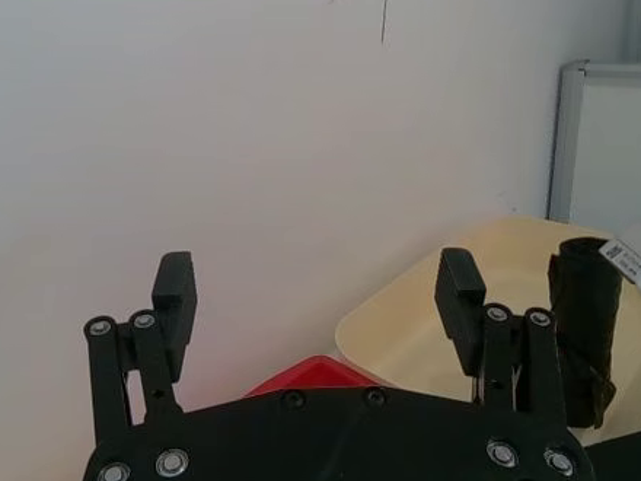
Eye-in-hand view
lens-to-spot at 539,142 distance: 85.3 centimeters
lens-to-spot at 509,174 distance: 81.6 centimeters
the spot at 542,88 or the spot at 411,254 in front: the spot at 411,254
distance to the spot at 254,187 minus distance to the spot at 59,42: 15.2 centimeters
distance from camera to the spot at 542,63: 78.3 centimeters
the spot at 411,254 to the spot at 59,42 dist: 46.9 centimeters
